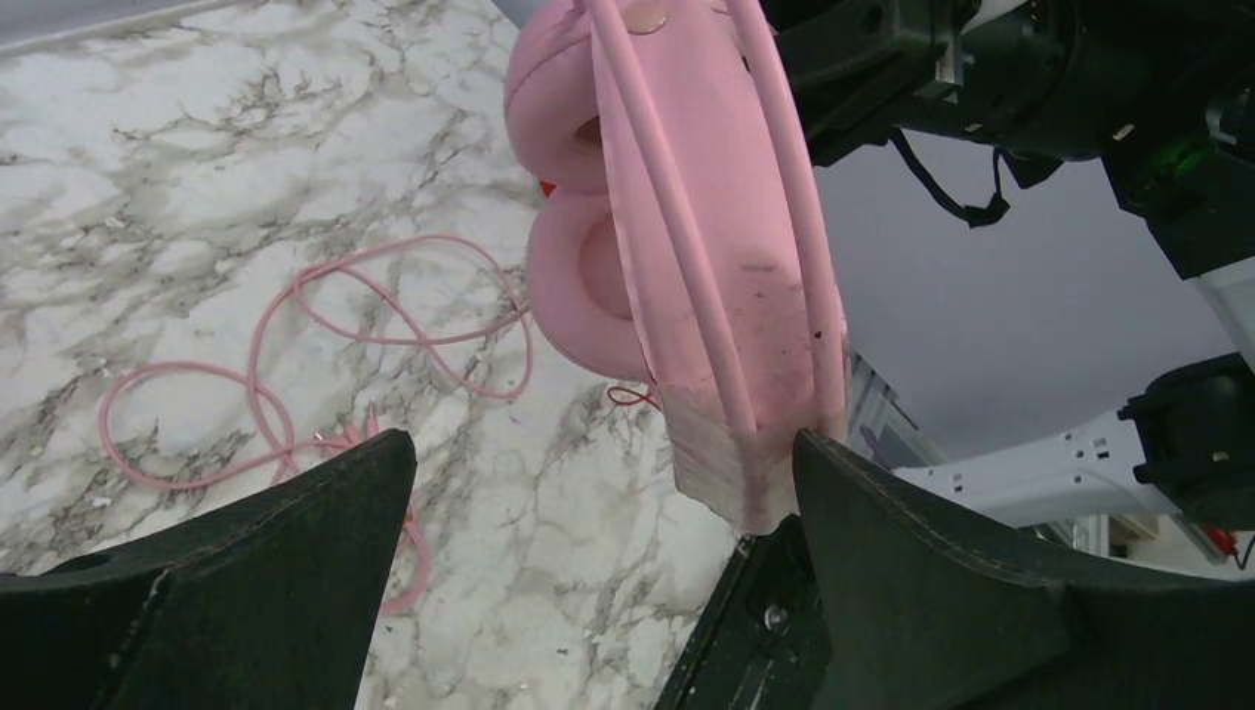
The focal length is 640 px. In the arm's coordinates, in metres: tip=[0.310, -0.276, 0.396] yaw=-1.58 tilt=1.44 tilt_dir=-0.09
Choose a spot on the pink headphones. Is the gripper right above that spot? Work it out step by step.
Pink headphones: at (685, 302)
Going straight down, the gripper lands at: (329, 641)
Error right in the picture ≈ 0.010 m
Error up in the picture ≈ 0.030 m
Picture right, in the arm's axes = (cos(yaw), sin(yaw)) = (cos(-1.58), sin(-1.58)) = (-0.009, -1.000)
Picture up, in the arm's axes = (-sin(yaw), cos(yaw)) = (1.000, -0.009)
Move = error right × picture right + error up × picture up = 0.010 × (-0.009, -1.000) + 0.030 × (1.000, -0.009) = (0.030, -0.010) m
Target = tip + move = (0.310, -0.276) + (0.030, -0.010) = (0.340, -0.286) m
Distance to move = √(0.030² + (-0.010)²) = 0.032 m
Lined up (within 0.02 m)? 0.032 ≥ 0.02, so no
